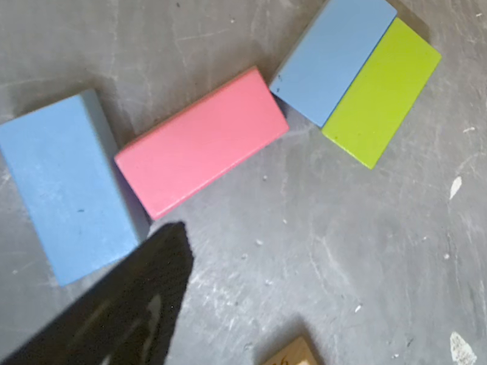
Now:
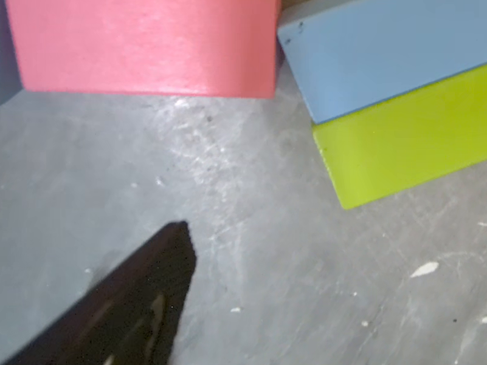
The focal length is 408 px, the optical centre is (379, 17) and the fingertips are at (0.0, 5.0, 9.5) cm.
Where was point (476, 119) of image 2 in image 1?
[404, 62]
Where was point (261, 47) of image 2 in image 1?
[267, 104]
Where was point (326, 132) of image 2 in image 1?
[330, 127]
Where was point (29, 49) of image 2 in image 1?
[145, 192]
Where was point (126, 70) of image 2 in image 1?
[202, 168]
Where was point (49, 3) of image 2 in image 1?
[144, 158]
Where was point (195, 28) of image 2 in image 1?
[226, 117]
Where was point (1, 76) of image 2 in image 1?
[136, 220]
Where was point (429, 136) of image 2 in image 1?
[387, 90]
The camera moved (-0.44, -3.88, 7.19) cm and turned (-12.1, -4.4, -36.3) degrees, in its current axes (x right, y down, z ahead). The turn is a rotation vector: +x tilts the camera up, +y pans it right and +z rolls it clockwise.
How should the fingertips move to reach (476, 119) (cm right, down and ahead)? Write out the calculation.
Same point in image 1: (404, 62)
Lens distortion: small
Corrected for the turn = (404, 62) rotated by (12.1, 4.4, 36.3) degrees = (428, -3)
Parallax in y = -3 - 119 = -122 px
Pixels from centre = -3 - 17 = -20 px
Depth = (focal length * move down - pixels from centre * move ahead) / parallax = (408 * (-3.88) - (-20) * 7.19) / (-122) = (-1583.04 - (-143.8)) / (-122) = -1439.24 / (-122) = 11.8 cm
Right of the camera ~ 2.8 cm
Down from the camera ~ 2.8 cm
From the fingertips = (right, down, depth) - fingertips = (2.8, 2.8, 11.8) - (0.0, 5.0, 9.5) = (2.8, -2.2, 2.3) cm
Between the fingers? no
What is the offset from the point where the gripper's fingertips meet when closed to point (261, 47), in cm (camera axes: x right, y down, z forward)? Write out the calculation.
Same point in image 1: (267, 104)
Lens distortion: small
Corrected for the turn = (267, 104) rotated by (12.1, 4.4, 36.3) degrees = (296, -50)
Parallax in y = -50 - 47 = -97 px
Pixels from centre = -50 - 17 = -67 px
Depth = (focal length * move down - pixels from centre * move ahead) / parallax = (408 * (-3.88) - (-67) * 7.19) / (-97) = (-1583.04 - (-481.73)) / (-97) = -1101.31 / (-97) = 11.4 cm
Right of the camera = (x - centre x) * depth / focal length = (261 - 379) * 11.4 / 408 = -3.3 cm
Down from the camera = (y - centre y) * depth / focal length = (47 - 17) * 11.4 / 408 = 0.8 cm
From the fingertips = (right, down, depth) - fingertips = (-3.3, 0.8, 11.4) - (0.0, 5.0, 9.5) = (-3.3, -4.2, 1.9) cm
Between the fingers? no
